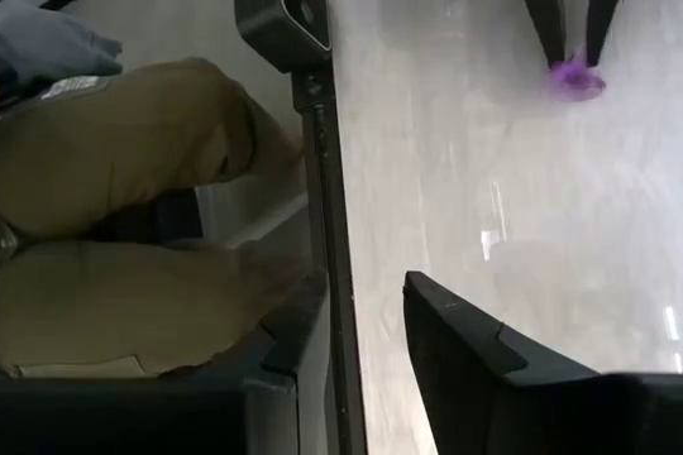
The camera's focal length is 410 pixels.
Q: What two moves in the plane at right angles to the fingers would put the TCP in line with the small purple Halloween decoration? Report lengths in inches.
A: right by 3.5 inches, then up by 2.0 inches
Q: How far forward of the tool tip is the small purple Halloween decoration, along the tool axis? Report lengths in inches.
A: 3.2 inches
